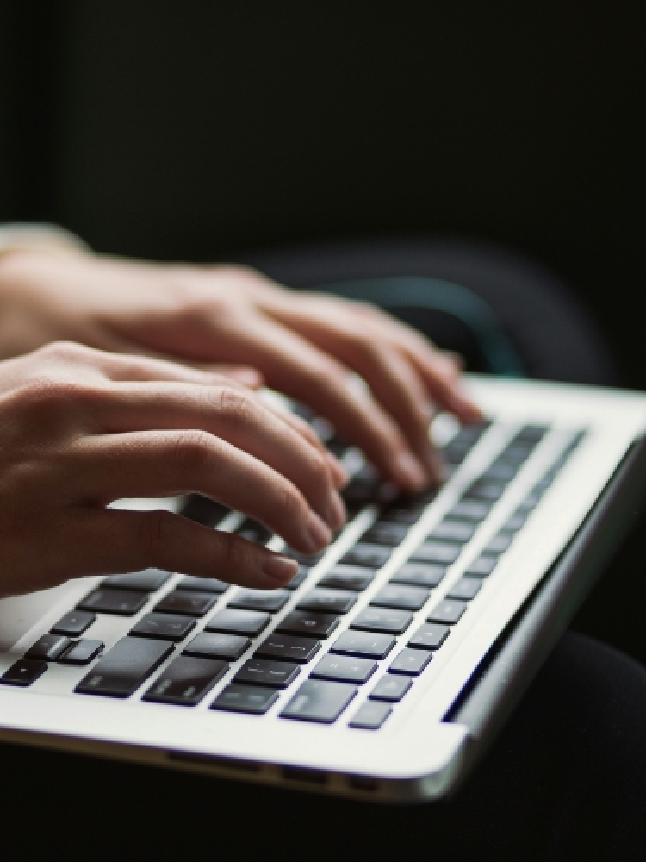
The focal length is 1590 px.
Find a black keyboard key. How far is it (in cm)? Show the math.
Location: (124, 668)
Endpoints: (81, 693), (171, 643)
Size in the image = sqrt((171 - 81)^2 + (693 - 643)^2) = 103 px
Real size ≈ 3.1 cm
Distance = focal length * real size / size in the image = 1590 * 3.1 / 103 = 47.9 cm
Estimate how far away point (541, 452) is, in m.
0.666
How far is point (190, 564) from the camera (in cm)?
50.6
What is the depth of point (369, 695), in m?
0.464
